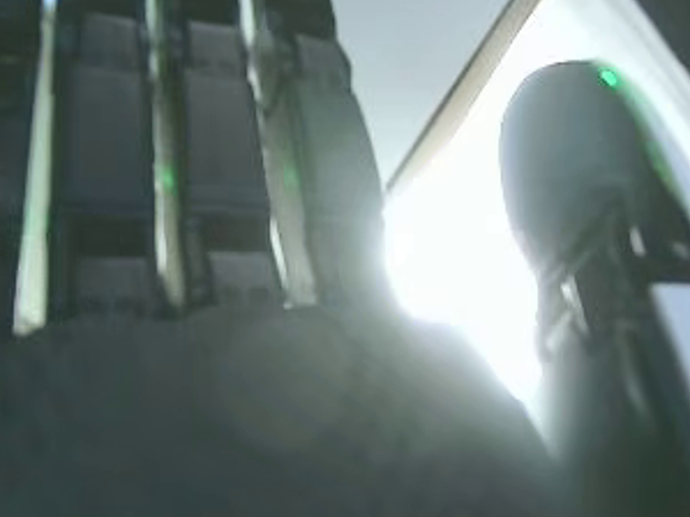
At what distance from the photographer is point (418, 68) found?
0.305m

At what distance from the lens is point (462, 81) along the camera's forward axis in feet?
1.039

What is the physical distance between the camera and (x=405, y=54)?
0.992 feet

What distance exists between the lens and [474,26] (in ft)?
1.070

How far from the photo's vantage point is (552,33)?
25.27 inches

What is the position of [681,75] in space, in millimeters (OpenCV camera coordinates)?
(359, -195, 754)

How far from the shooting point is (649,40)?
0.726m

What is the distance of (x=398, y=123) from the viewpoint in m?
0.294

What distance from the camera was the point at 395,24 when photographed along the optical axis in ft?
0.991

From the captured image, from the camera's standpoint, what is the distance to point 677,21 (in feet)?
2.900
